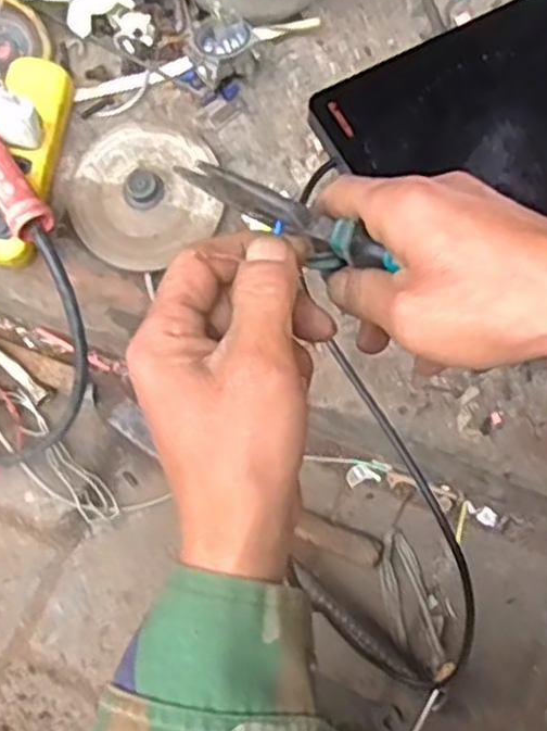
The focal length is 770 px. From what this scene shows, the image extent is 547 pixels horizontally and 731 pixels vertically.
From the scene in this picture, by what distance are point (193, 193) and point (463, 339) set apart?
0.494 metres

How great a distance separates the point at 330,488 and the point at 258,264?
0.561m

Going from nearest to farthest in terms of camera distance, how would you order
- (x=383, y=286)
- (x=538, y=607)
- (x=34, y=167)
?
(x=383, y=286) → (x=34, y=167) → (x=538, y=607)

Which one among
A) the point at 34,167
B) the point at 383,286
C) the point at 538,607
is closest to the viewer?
the point at 383,286

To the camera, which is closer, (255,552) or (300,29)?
(255,552)

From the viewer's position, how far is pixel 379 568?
0.813 metres

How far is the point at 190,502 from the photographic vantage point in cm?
29.1

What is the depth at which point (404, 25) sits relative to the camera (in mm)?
793

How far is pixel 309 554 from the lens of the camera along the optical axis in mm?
807

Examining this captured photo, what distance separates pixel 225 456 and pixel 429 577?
594 mm

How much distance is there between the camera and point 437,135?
2.207ft

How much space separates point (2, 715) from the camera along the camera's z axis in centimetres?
79.8

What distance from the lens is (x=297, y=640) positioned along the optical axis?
29.4 cm

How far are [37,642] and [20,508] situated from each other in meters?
0.143

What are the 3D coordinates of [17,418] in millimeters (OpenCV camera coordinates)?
(-280, 60, 856)

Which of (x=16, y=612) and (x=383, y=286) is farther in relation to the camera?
(x=16, y=612)

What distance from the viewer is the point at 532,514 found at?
2.665 feet

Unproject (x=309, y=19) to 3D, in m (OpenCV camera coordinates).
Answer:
(0.036, -0.334, 0.766)

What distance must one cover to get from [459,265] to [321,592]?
572 millimetres

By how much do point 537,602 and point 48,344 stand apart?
0.611m

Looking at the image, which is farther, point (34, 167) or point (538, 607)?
point (538, 607)

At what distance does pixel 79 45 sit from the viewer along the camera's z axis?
31.13 inches

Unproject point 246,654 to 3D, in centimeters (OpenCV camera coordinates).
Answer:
(-1.0, 10.5, 27.7)
